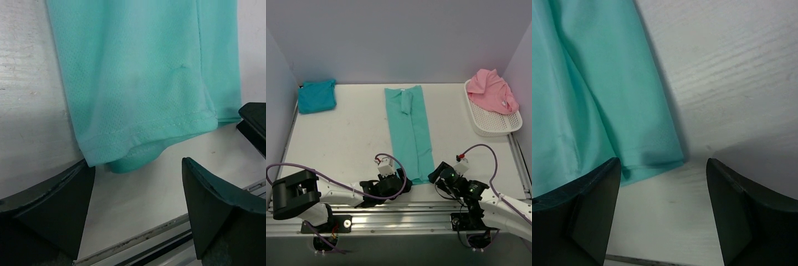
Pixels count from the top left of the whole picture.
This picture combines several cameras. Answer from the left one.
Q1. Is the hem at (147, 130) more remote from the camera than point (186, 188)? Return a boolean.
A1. True

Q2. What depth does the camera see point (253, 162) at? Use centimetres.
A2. 27.2 cm

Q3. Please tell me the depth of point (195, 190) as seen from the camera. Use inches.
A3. 4.1 in

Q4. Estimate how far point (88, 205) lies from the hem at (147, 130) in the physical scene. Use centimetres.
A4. 6.1 cm

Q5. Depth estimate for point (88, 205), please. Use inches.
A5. 5.3 in

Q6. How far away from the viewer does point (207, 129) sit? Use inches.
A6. 6.5 in

